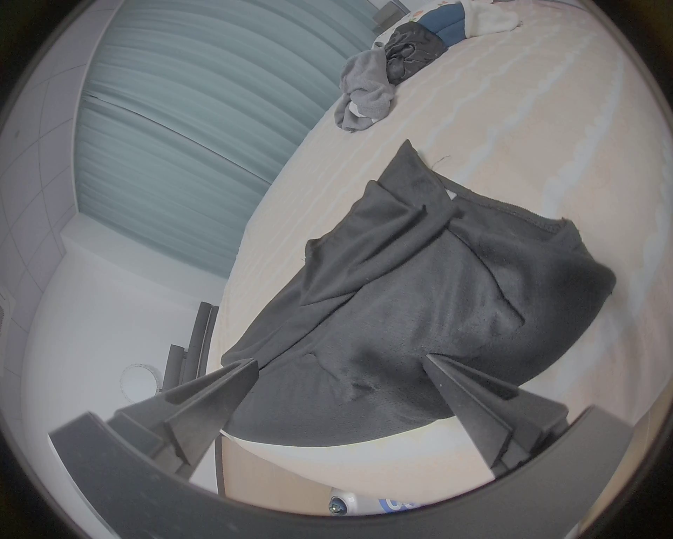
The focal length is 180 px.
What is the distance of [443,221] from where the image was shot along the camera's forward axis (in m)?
0.123

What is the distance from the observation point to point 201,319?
6.128ft

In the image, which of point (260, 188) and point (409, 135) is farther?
point (260, 188)

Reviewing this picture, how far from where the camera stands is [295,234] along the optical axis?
374mm

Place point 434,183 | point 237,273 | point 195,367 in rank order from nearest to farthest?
point 434,183, point 237,273, point 195,367

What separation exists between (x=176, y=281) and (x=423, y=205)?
8.902 ft

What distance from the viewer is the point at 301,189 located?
1.564 feet

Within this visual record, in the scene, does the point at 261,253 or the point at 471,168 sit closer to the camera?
the point at 471,168

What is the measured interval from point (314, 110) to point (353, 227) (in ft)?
4.863

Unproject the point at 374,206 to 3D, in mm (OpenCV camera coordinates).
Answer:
(40, -63, 177)

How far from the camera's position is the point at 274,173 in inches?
57.74

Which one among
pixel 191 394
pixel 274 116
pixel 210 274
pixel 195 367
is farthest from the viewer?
pixel 210 274

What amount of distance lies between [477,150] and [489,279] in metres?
0.123

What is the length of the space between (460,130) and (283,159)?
1591 mm

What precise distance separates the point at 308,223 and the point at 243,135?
4.785 feet

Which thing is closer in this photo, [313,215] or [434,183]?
[434,183]

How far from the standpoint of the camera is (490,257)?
90 mm

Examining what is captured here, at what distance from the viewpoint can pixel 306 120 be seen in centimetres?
115.7

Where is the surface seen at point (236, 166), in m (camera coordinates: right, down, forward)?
(-0.872, -0.904, 1.337)

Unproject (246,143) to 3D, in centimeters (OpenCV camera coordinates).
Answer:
(-73.5, -103.3, 121.7)

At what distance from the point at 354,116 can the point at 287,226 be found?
30.6 centimetres

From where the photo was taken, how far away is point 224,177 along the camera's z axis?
138.6 centimetres

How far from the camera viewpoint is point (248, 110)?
1.023m
